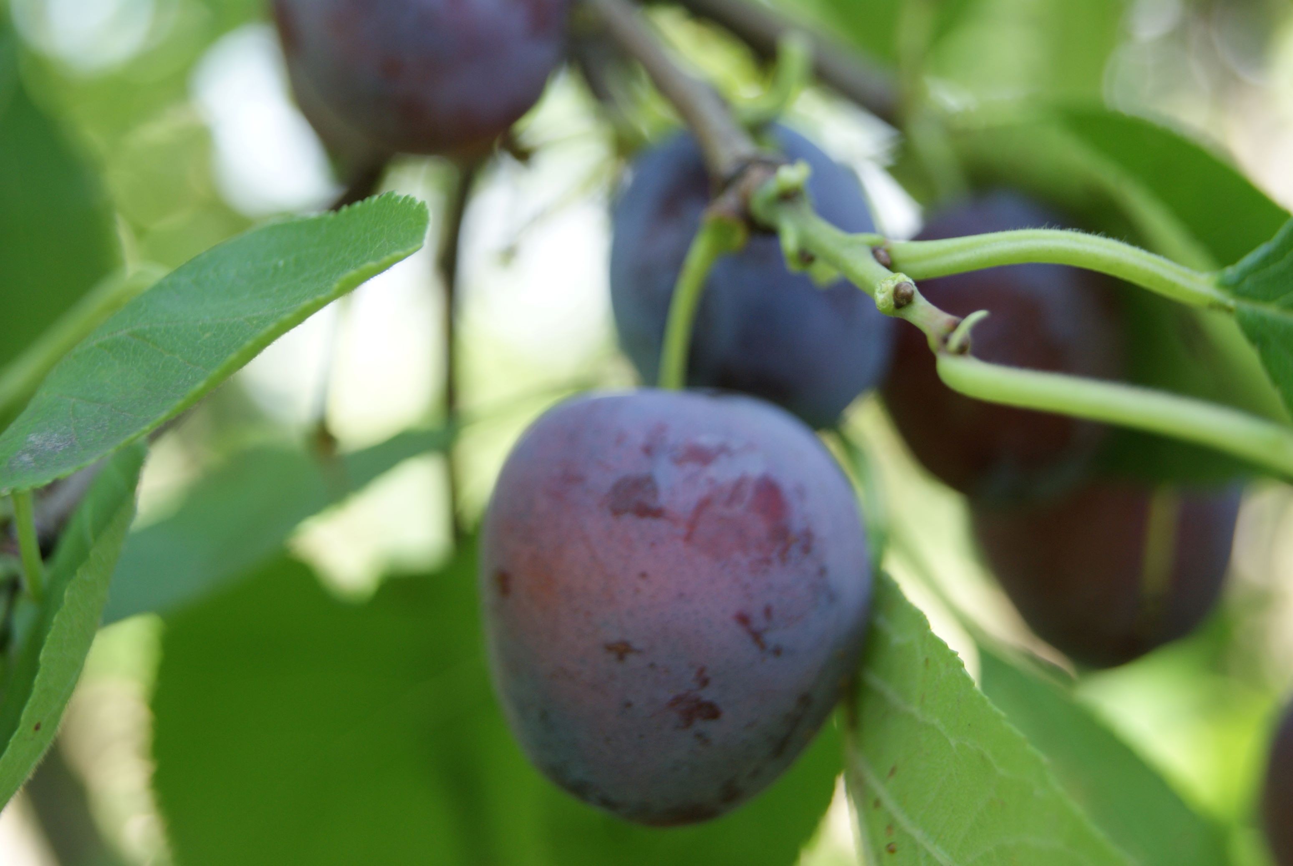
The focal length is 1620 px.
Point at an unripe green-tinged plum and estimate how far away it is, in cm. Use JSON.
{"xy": [670, 597], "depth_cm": 14.3}
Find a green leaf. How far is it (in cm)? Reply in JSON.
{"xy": [243, 519], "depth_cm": 19.4}
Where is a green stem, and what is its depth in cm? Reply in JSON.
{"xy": [1060, 253], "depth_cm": 13.2}
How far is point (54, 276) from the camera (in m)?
0.20
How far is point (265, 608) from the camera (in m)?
0.21
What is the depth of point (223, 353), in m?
0.12
